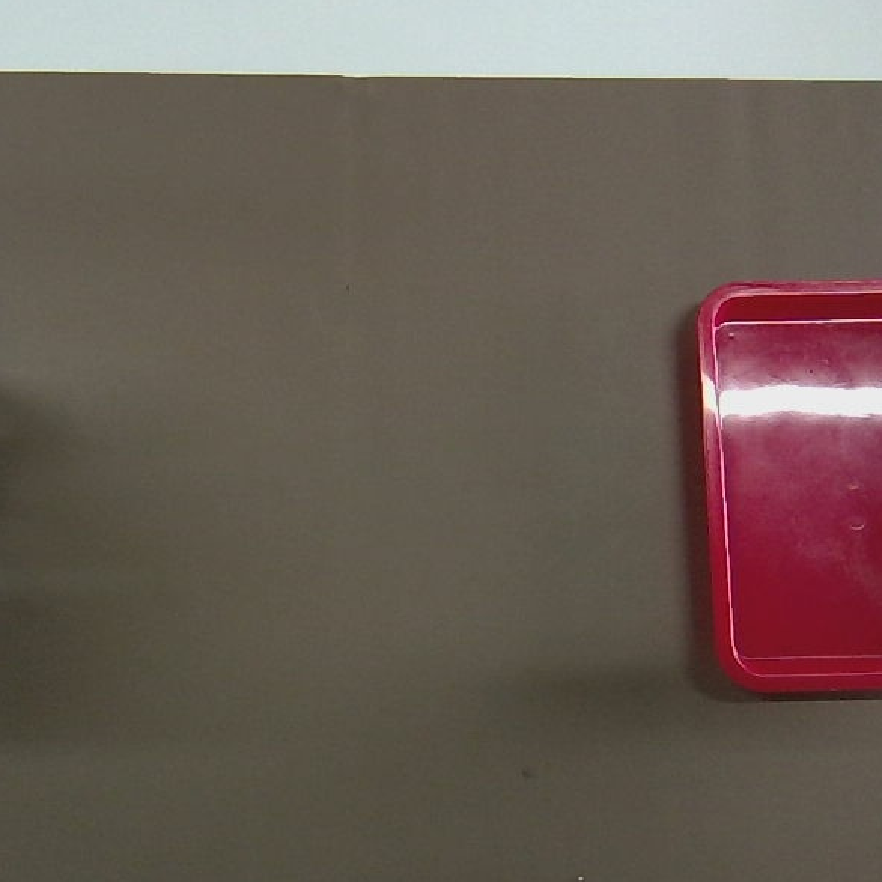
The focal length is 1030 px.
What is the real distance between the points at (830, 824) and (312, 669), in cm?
43.4
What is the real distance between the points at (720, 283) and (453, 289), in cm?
22.6
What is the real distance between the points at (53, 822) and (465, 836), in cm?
33.3
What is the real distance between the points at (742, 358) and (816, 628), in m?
0.232
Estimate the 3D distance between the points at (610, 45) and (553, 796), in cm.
65.0
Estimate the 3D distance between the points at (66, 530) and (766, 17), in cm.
75.8
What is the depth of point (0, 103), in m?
0.893
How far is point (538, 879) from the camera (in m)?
0.824
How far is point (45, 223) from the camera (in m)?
0.885
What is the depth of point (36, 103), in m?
0.892
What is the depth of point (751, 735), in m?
0.837
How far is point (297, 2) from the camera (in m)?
0.914
